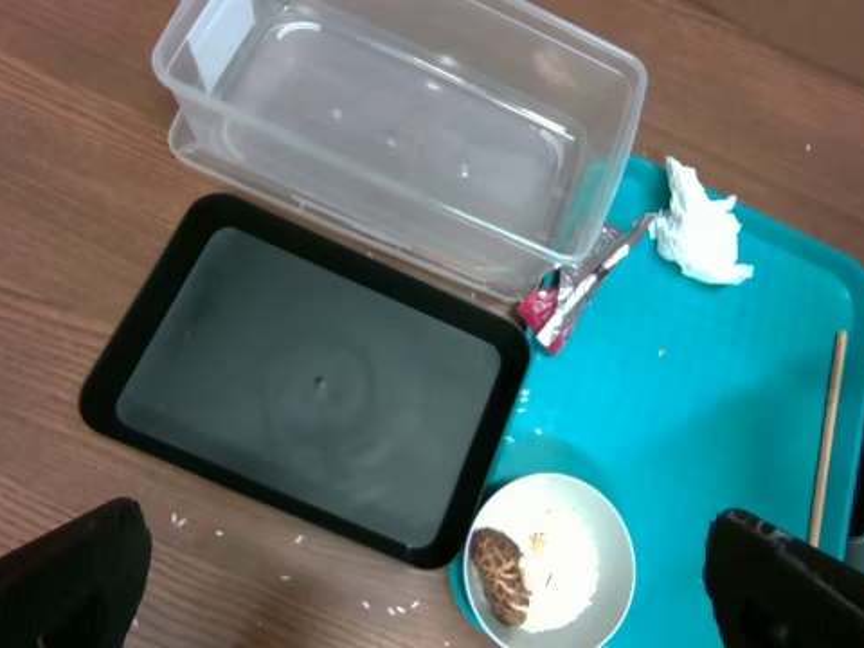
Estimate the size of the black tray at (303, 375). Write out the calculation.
Real size: about 28.5 cm
Edges: (135, 300), (493, 455)
Size in pixels = sqrt((493 - 135)^2 + (455 - 300)^2) = 390 px
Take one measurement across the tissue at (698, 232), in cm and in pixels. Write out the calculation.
Real size: about 6.6 cm
Edges: (678, 264), (722, 198)
Size in pixels = sqrt((722 - 678)^2 + (264 - 198)^2) = 79 px
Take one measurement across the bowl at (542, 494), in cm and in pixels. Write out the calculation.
Real size: about 12.4 cm
Edges: (463, 560), (634, 560)
Size in pixels = 634 - 463 = 171 px
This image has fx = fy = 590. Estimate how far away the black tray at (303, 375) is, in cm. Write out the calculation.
Distance = focal length * real size / size in pixels = 590 * 28.5 / 390 = 43.1 cm
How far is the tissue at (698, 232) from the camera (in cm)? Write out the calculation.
Distance = focal length * real size / size in pixels = 590 * 6.6 / 79 = 49.3 cm
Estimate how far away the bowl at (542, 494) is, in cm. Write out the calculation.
Distance = focal length * real size / size in pixels = 590 * 12.4 / 171 = 42.8 cm
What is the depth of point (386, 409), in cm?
43.7
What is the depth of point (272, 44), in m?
0.49
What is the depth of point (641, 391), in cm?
48.0
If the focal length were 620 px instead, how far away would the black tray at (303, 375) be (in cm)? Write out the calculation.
Distance = focal length * real size / size in pixels = 620 * 28.5 / 390 = 45.3 cm
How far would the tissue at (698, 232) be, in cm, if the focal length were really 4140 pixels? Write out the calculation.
Distance = focal length * real size / size in pixels = 4140 * 6.6 / 79 = 345.9 cm
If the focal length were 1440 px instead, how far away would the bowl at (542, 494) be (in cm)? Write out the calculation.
Distance = focal length * real size / size in pixels = 1440 * 12.4 / 171 = 104.4 cm
